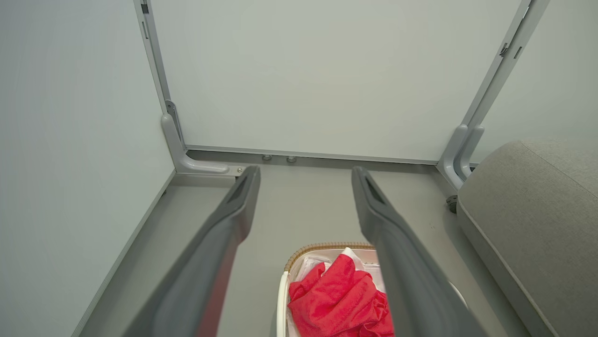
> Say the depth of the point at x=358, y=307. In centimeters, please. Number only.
35.0
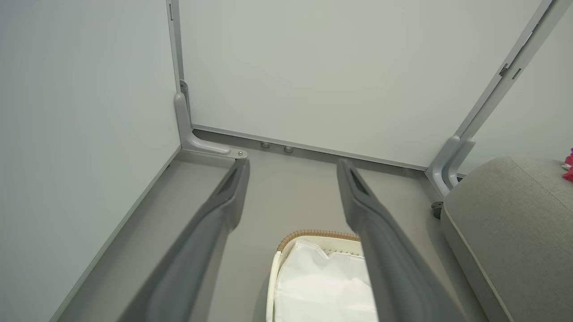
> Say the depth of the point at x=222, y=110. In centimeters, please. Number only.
75.6
